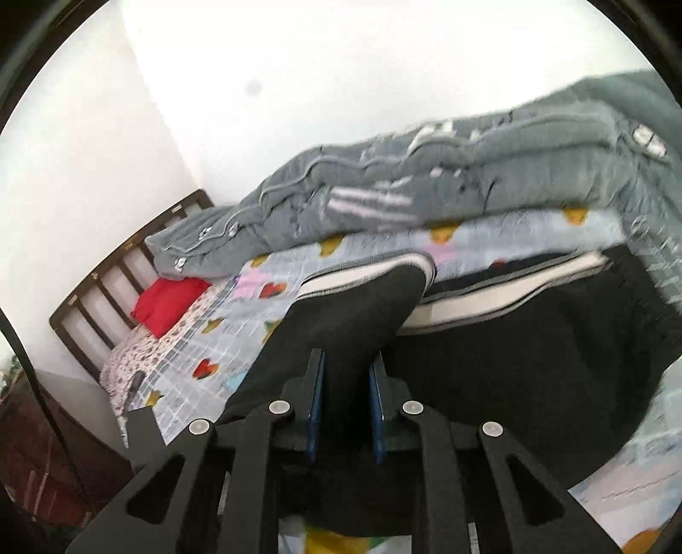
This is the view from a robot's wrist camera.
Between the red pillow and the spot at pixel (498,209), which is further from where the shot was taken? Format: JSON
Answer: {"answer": "red pillow"}
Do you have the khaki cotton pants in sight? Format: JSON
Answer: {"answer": false}
